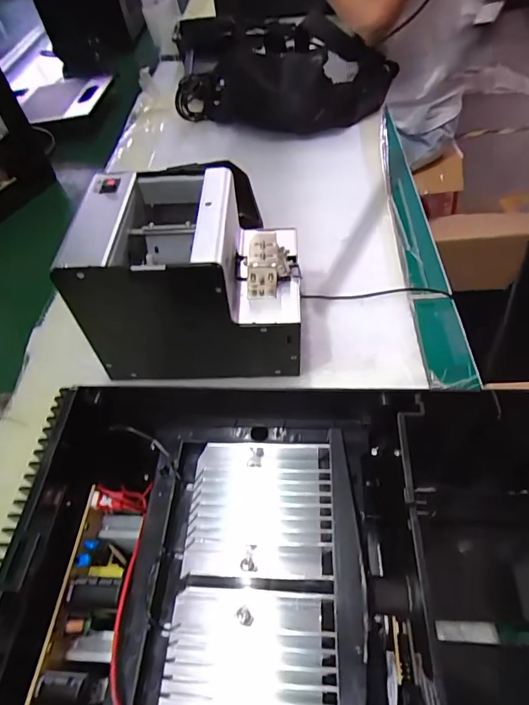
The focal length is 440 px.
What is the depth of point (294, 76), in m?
0.623
